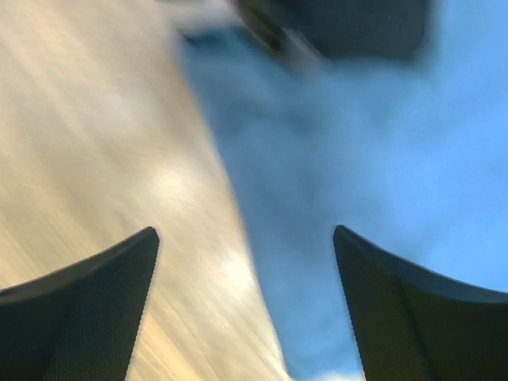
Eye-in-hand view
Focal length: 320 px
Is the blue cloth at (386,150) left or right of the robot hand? right
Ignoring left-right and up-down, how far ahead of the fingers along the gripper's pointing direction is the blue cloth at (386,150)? 2.8in
